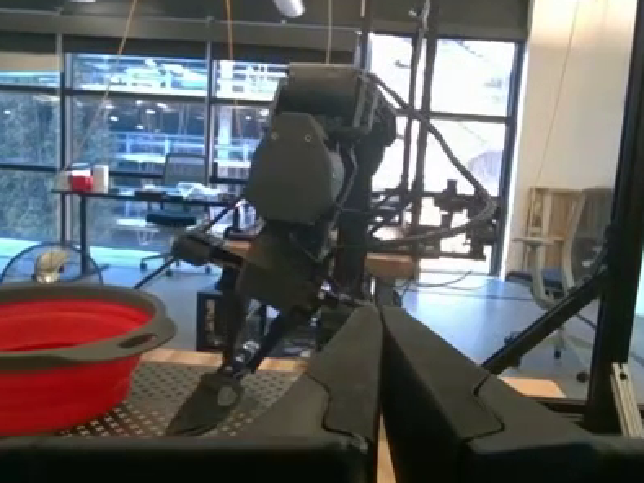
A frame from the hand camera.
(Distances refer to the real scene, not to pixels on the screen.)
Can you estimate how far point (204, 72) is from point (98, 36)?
~0.93 metres.

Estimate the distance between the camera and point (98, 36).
~4.43 metres.

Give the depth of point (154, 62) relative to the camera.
~4.45 metres.

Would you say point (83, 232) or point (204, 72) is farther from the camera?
Point (204, 72).

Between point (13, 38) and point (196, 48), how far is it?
~1.57 metres.

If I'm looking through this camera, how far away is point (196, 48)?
~4.40 metres.

